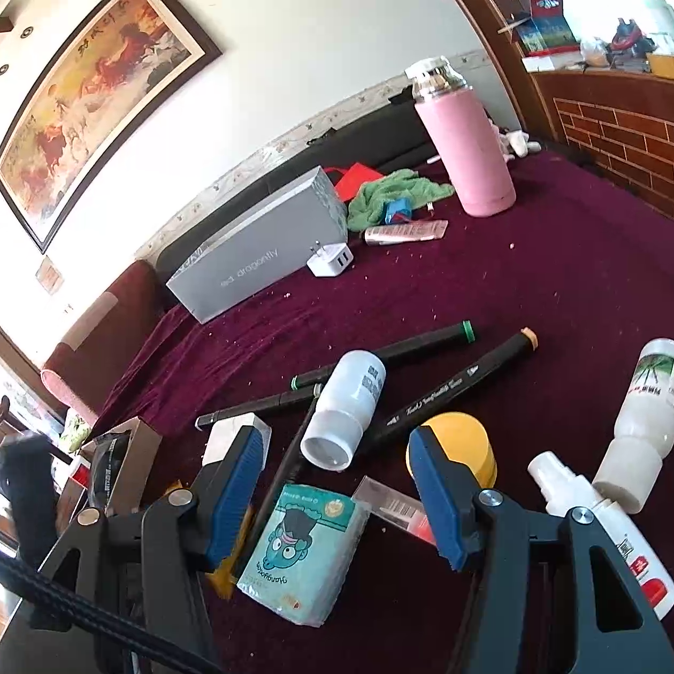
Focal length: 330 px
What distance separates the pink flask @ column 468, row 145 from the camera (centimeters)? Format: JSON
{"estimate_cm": 25.6}
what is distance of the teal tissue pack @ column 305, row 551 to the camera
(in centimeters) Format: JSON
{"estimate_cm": 14.3}
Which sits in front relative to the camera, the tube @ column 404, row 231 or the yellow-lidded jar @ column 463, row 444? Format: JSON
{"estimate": "yellow-lidded jar"}
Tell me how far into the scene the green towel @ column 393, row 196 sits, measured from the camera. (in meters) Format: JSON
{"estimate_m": 0.433}
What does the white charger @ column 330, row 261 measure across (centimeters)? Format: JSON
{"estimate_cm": 5.4}
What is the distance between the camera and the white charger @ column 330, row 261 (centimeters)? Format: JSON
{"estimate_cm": 37.0}
